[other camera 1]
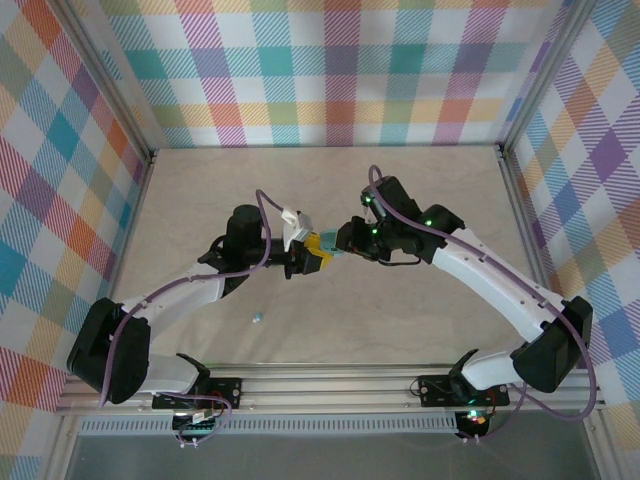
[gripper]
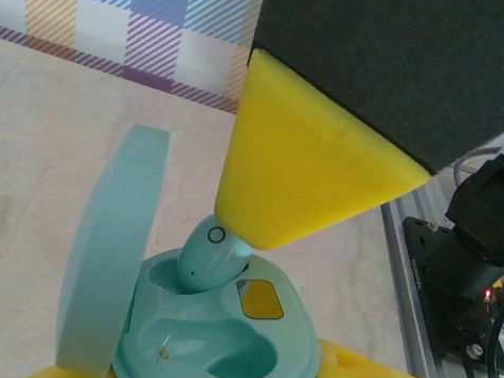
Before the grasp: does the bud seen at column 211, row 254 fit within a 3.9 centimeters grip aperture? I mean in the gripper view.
yes

